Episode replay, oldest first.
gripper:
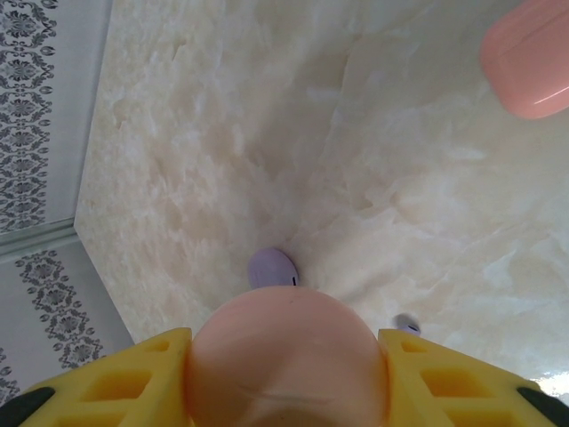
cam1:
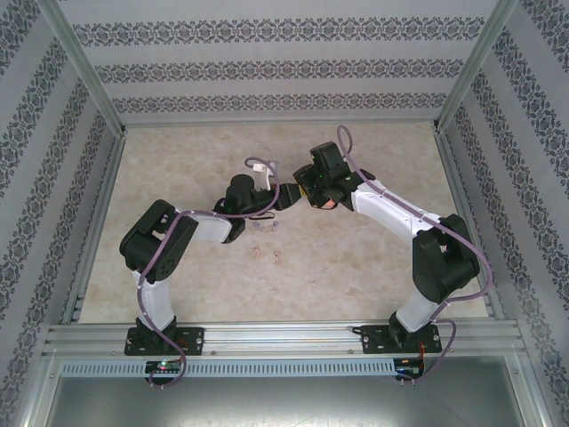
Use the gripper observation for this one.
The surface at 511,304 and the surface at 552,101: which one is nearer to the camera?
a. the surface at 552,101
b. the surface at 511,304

a.

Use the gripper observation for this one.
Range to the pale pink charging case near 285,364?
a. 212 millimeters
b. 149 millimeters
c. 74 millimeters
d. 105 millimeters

c.

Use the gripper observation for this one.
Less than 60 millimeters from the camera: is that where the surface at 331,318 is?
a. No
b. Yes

a.

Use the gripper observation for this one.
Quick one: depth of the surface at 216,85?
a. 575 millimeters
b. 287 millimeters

b.

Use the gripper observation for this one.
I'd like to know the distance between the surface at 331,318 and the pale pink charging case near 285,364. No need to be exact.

15 millimeters

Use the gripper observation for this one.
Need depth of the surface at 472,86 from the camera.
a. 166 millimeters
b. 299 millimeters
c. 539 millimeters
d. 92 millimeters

a.

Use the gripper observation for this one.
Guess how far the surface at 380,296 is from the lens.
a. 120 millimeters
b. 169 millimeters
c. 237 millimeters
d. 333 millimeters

c.

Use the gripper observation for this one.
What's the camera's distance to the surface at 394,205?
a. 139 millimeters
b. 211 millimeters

b.

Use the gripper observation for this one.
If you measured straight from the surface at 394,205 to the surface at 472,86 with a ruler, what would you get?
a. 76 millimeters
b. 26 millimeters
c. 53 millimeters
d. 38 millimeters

a.

